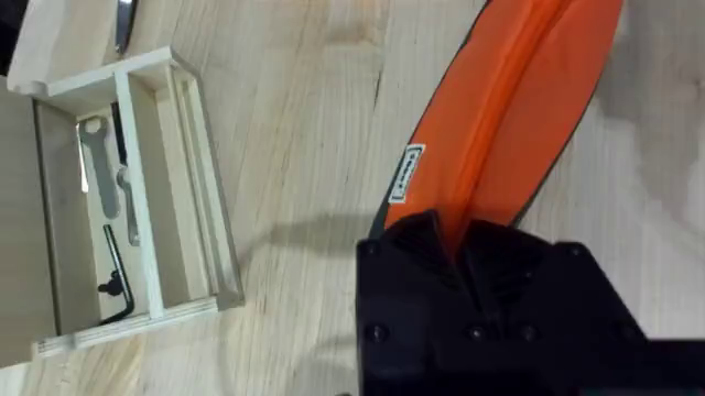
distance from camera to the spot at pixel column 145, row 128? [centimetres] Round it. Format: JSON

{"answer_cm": 28}

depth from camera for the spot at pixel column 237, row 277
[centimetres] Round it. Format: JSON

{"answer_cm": 28}

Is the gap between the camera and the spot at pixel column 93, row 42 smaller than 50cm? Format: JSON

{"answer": true}

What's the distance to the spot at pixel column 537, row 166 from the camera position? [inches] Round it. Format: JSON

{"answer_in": 9}

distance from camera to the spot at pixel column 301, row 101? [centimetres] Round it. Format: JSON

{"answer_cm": 30}

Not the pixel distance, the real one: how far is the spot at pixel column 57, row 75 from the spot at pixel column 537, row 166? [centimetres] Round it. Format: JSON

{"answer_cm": 38}

